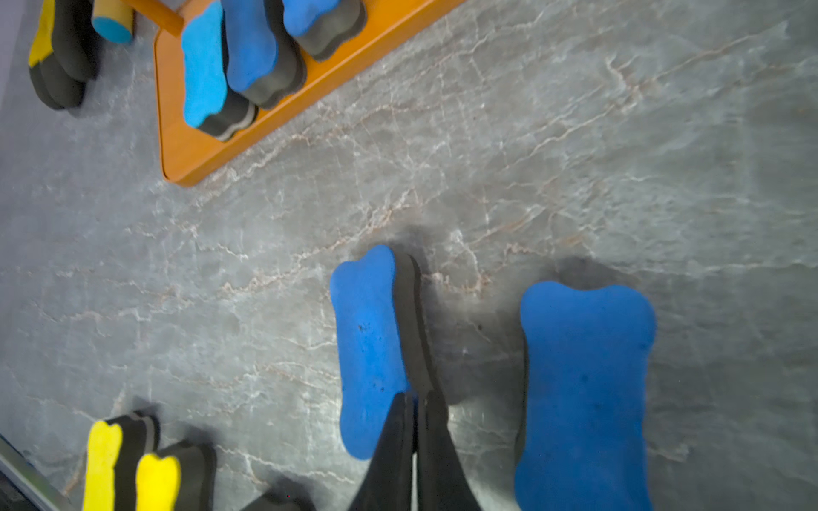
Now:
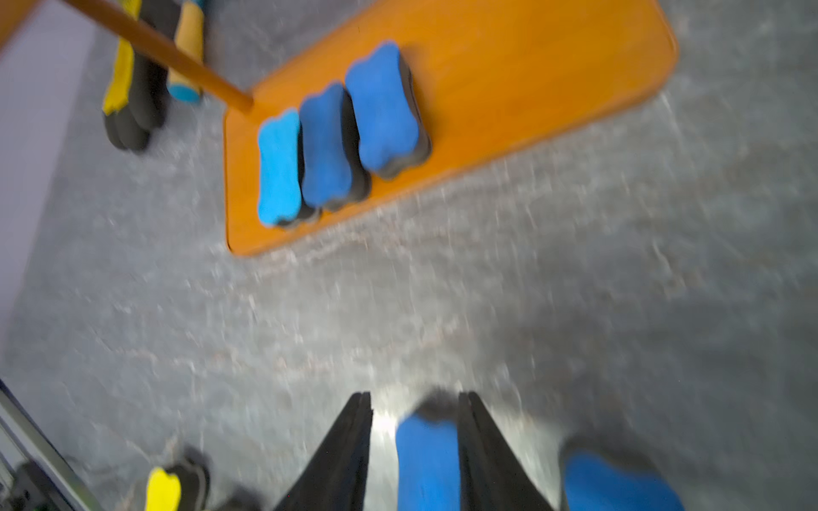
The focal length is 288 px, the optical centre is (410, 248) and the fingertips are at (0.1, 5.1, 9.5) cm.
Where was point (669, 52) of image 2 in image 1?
out of view
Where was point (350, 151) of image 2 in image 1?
[274, 22]
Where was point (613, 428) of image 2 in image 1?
[575, 264]
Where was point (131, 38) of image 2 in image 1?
out of view
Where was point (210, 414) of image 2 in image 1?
[157, 359]
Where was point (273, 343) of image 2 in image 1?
[218, 269]
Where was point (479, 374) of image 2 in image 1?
[431, 246]
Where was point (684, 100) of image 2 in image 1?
out of view
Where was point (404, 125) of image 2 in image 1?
out of view
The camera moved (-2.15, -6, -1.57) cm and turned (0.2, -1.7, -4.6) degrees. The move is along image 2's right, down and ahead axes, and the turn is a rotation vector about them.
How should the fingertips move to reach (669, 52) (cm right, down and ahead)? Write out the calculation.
Same point in image 1: out of view, so can't triangulate
Depth by eye ≈ 13.0 cm
Right of the camera ≈ 11.8 cm
Down from the camera ≈ -8.3 cm
From the fingertips = (right, down, depth) - fingertips = (11.8, -8.3, 13.0) - (0.1, 5.1, 9.5) = (11.7, -13.4, 3.5) cm
Would the fingertips close on that exact spot? no
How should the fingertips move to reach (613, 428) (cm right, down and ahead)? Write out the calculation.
Same point in image 1: (575, 264)
Lens distortion: small
Corrected for the turn = (575, 264) rotated by (-0.2, 1.7, 4.6) degrees = (585, 279)
Disparity in y = 279 - 428 = -149 px
Pixels from centre = 279 - 248 = 31 px
Depth = (focal length · move down - pixels from centre · move ahead) / disparity = (288 · (-6) - 31 · (-1.57)) / (-149) = (-1728 - (-48.67)) / (-149) = -1679.33 / (-149) = 11.3 cm
Right of the camera ≈ 8.0 cm
Down from the camera ≈ 6.6 cm
From the fingertips = (right, down, depth) - fingertips = (8.0, 6.6, 11.3) - (0.1, 5.1, 9.5) = (7.9, 1.5, 1.8) cm
Would the fingertips close on that exact spot? no
